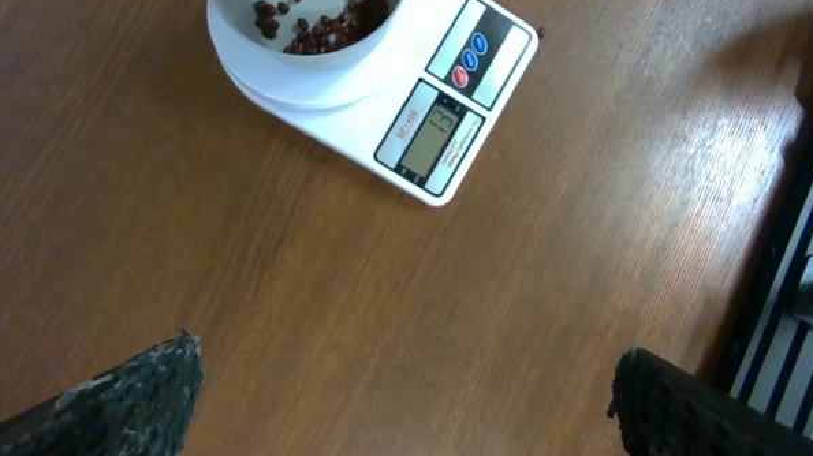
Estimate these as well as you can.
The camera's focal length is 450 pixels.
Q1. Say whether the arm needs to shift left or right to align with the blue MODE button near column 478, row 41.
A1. right

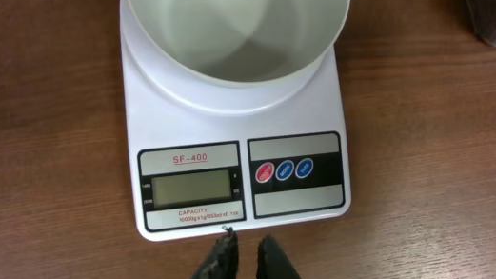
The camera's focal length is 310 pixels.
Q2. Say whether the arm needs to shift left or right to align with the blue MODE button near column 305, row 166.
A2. right

